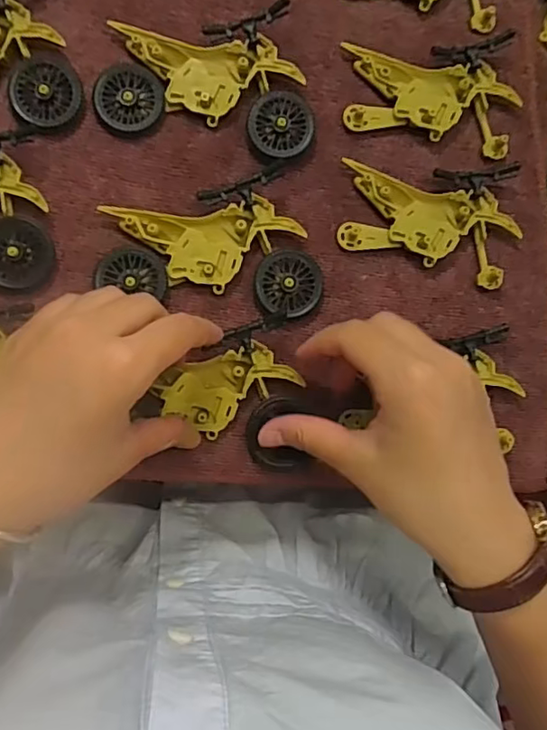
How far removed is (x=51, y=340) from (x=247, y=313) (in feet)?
0.379

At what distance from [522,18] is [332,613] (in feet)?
1.190

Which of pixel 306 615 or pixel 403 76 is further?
pixel 403 76

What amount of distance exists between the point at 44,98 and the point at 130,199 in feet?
0.218

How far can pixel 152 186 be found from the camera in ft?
1.045

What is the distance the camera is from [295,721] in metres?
0.192

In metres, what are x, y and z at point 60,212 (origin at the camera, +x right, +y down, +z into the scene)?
(-0.114, -0.081, 0.312)

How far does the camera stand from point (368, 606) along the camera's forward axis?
0.349m

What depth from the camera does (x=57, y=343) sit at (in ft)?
0.746

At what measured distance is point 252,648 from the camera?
0.244 m

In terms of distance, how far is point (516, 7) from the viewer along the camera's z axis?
0.353 m

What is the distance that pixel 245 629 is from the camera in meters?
0.269

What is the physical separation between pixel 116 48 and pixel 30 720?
31.4cm

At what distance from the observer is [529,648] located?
0.826 ft

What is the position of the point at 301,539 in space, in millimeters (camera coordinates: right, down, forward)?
(17, 110, 369)

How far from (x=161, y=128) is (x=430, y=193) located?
0.155 metres

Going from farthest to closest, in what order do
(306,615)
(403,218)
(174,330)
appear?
(403,218) > (306,615) > (174,330)

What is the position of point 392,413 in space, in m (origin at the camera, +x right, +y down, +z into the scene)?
(0.049, 0.020, 0.242)

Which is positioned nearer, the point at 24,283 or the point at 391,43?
the point at 24,283

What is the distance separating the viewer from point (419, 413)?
0.235m

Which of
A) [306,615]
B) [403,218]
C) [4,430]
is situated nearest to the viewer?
[4,430]

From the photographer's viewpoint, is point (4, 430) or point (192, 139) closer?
point (4, 430)

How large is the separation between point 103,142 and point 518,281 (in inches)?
9.74
